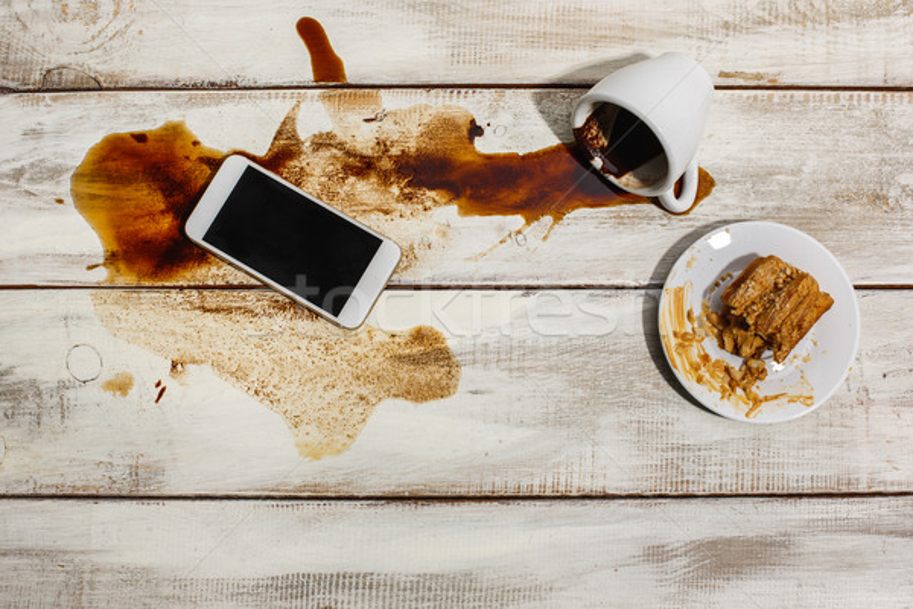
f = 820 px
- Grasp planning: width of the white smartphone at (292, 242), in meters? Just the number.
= 0.068
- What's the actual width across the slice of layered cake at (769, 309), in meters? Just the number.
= 0.062
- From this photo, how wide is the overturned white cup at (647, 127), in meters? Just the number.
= 0.082
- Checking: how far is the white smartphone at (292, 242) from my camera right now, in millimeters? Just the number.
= 567
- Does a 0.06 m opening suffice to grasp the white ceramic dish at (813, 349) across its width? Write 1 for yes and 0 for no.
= 0
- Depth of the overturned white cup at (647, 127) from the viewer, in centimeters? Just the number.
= 53.7
